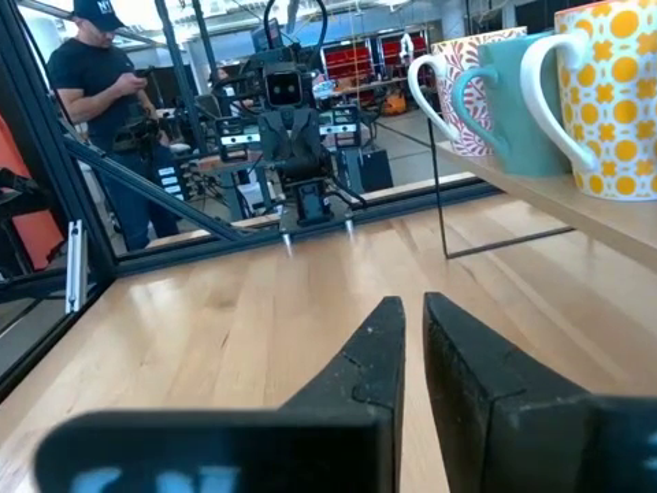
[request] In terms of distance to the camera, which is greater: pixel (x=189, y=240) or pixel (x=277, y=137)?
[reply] Pixel (x=189, y=240)
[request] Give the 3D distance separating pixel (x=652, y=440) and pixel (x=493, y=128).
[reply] 12.9in
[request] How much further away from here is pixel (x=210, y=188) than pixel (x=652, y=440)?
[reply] 87.4in
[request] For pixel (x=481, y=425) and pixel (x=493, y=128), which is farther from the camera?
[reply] Pixel (x=493, y=128)
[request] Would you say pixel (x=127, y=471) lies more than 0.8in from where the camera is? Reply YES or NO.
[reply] YES
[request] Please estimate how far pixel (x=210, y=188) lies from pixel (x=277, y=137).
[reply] 70.3in
